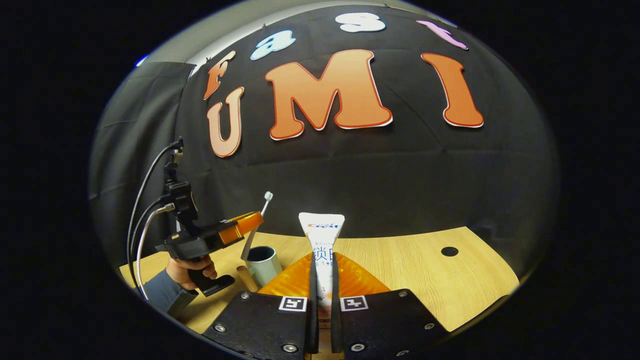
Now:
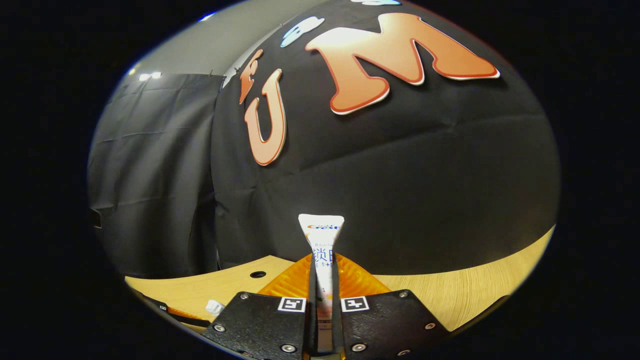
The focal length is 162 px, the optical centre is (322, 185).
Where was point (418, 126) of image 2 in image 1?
[312, 154]
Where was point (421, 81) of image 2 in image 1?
[322, 128]
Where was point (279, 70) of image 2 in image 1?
[242, 88]
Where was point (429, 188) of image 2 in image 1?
[313, 185]
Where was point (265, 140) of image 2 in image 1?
[224, 139]
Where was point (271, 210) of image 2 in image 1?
[224, 189]
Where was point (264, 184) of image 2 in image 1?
[219, 170]
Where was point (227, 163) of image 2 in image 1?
[188, 150]
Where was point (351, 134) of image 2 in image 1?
[278, 152]
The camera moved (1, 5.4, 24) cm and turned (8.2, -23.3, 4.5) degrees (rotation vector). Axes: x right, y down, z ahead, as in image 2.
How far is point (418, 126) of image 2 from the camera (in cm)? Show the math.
Same point in image 1: (312, 154)
Lens distortion: too large to triangulate
Estimated depth: about 18.1 cm
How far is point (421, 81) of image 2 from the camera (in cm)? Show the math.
Same point in image 1: (322, 128)
Lens distortion: too large to triangulate
Estimated depth: about 15.0 cm
